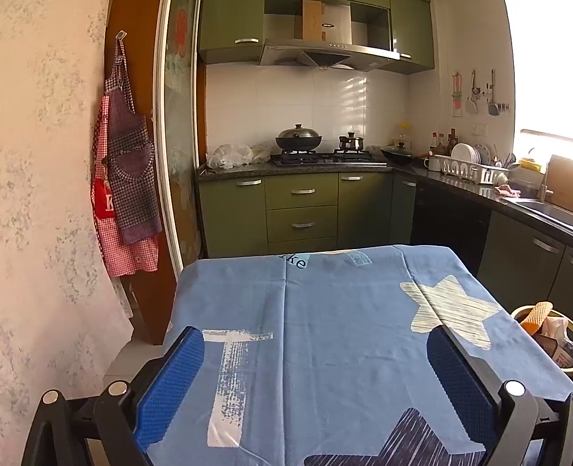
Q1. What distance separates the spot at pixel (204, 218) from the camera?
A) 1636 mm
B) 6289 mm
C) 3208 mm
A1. A

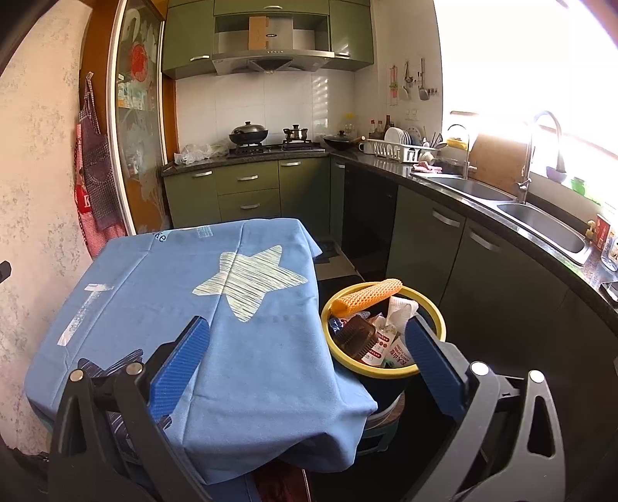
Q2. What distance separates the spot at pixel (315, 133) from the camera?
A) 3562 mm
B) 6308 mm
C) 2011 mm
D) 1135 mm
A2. C

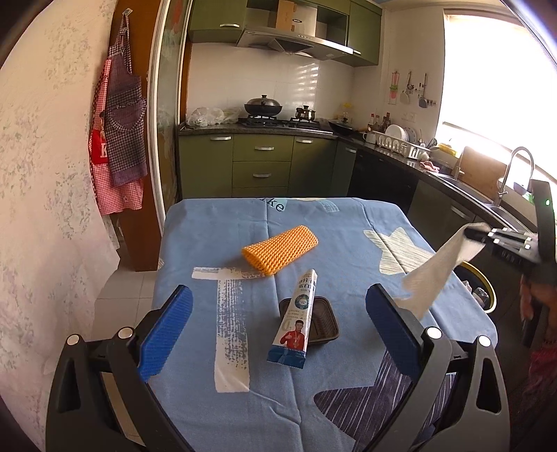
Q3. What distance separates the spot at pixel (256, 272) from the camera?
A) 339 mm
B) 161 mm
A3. A

